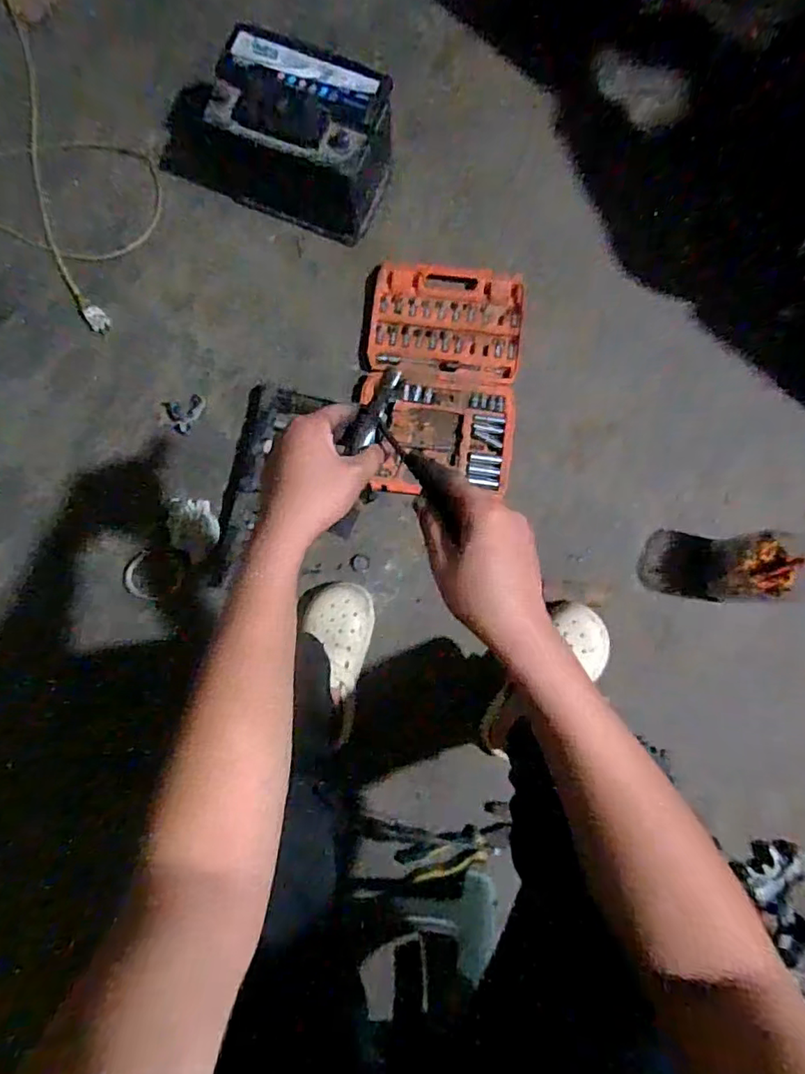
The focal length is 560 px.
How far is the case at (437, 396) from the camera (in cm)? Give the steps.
Edge pixels: (487, 269), (488, 491)
Physical size: about 36.6 cm
Apparent size = sqrt((488 - 487)^2 + (491 - 269)^2) = 222 px
Depth = focal length * physical size / apparent size = 560 * 36.6 / 222 = 92.3 cm
